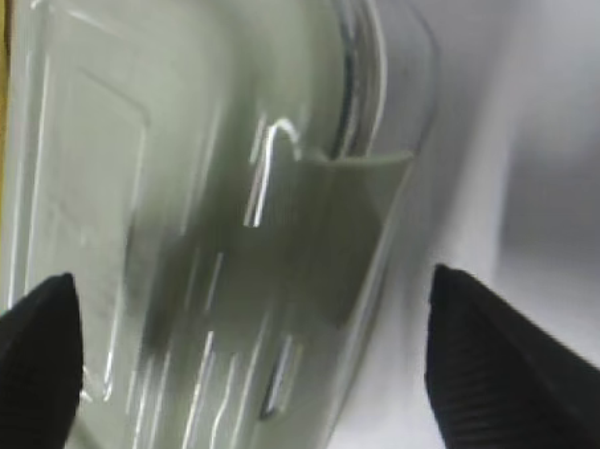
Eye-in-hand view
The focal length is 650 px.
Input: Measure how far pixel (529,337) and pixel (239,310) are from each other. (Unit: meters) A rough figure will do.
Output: 0.05
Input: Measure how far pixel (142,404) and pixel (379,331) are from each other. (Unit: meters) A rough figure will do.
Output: 0.07
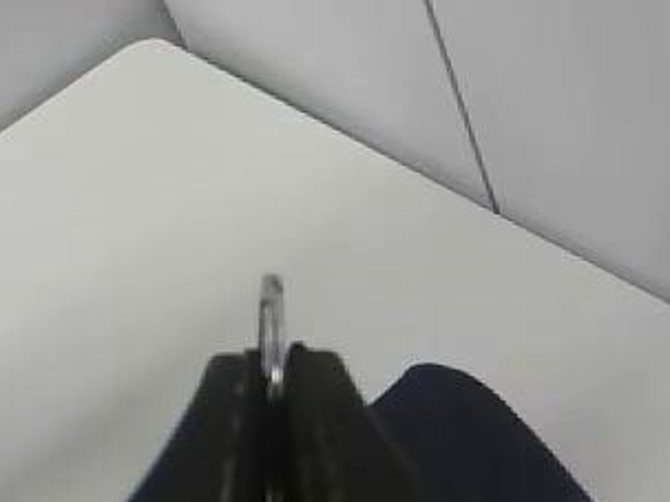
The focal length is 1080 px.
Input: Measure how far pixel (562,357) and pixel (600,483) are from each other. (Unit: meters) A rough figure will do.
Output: 0.06
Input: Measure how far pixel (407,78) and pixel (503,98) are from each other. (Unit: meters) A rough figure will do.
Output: 0.08
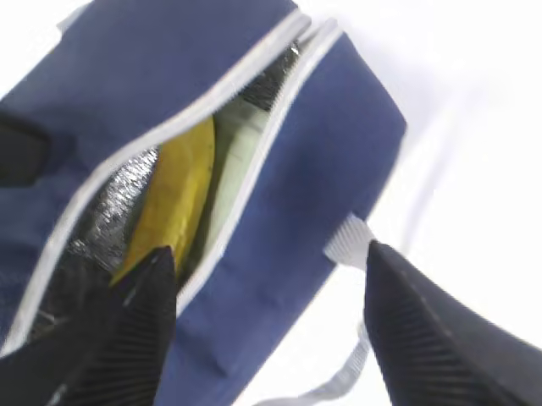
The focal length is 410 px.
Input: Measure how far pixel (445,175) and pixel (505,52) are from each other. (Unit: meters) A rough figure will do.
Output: 0.11
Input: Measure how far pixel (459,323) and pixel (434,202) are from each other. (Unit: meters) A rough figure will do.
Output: 0.26
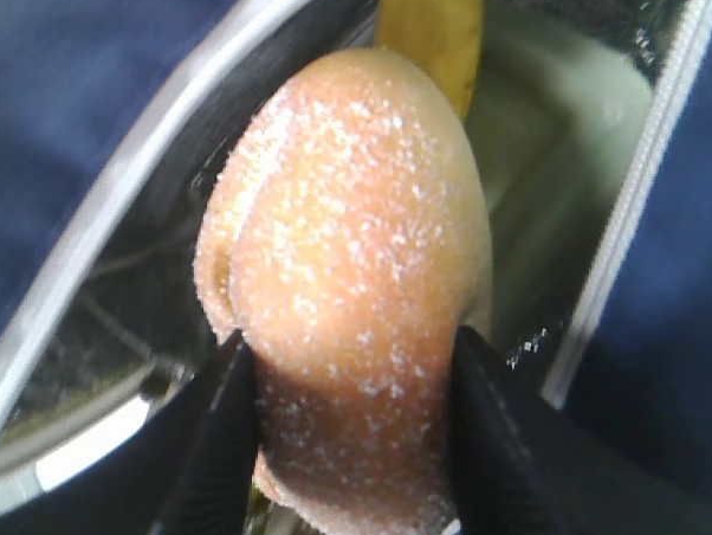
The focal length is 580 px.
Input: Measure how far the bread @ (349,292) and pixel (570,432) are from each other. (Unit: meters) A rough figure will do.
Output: 0.04
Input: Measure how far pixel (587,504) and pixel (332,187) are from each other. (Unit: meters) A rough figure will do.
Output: 0.06
